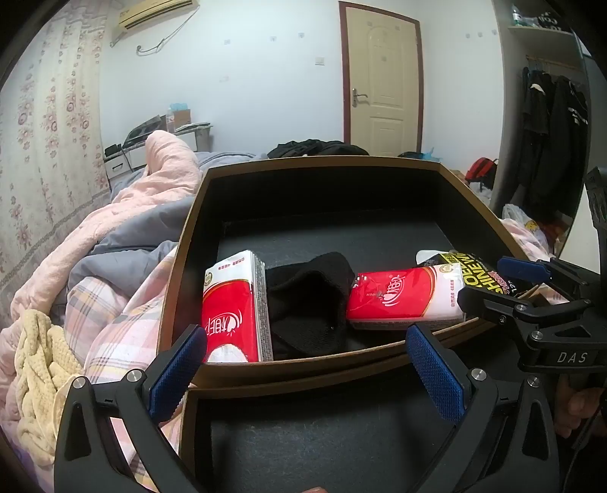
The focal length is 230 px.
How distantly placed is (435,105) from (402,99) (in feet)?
1.293

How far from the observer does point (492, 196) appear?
1091mm

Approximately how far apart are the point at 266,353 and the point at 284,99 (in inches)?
90.30

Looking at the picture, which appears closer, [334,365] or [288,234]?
[334,365]

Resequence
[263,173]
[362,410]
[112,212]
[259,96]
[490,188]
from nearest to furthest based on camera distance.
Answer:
1. [362,410]
2. [263,173]
3. [112,212]
4. [490,188]
5. [259,96]

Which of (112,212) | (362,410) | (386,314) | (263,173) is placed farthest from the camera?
(112,212)

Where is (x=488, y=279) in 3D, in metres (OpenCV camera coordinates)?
(0.170, 0.021, 0.168)

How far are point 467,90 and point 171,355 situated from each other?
8.627 ft

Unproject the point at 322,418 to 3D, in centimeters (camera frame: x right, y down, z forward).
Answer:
(1.2, 11.8, 14.3)

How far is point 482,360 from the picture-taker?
16.3 centimetres

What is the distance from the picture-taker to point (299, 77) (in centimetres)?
173.9

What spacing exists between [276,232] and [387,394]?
0.720 ft

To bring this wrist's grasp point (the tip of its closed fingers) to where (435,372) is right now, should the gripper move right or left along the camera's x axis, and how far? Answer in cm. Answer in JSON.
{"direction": "right", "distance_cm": 5.0}

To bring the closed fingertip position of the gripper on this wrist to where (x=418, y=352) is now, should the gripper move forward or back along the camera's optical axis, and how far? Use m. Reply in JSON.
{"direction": "back", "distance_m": 0.041}

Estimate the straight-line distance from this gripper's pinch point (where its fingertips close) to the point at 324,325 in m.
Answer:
0.062

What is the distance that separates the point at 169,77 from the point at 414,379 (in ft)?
8.445

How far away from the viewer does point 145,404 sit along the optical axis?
0.049 meters

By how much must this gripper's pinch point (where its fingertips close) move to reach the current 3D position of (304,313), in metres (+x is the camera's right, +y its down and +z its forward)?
(-0.001, 0.013, 0.066)

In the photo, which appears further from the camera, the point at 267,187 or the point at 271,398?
the point at 267,187

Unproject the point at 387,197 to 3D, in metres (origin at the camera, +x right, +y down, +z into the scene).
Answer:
(0.118, -0.088, 0.319)

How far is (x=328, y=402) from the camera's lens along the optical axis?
0.152 m

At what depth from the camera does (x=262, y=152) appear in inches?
81.69

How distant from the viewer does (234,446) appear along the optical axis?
120 mm

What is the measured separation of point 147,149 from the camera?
0.472 meters

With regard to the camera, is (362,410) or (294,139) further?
(294,139)

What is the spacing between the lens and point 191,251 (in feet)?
0.607

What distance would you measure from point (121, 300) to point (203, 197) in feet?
0.613
